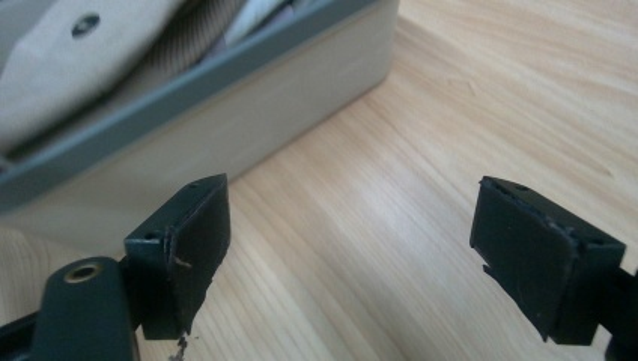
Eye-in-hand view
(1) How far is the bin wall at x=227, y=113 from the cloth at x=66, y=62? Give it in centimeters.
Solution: Roughly 7 centimetres.
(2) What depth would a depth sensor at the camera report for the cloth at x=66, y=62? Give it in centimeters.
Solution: Roughly 15 centimetres.
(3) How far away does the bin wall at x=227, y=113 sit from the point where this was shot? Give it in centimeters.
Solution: Roughly 16 centimetres.
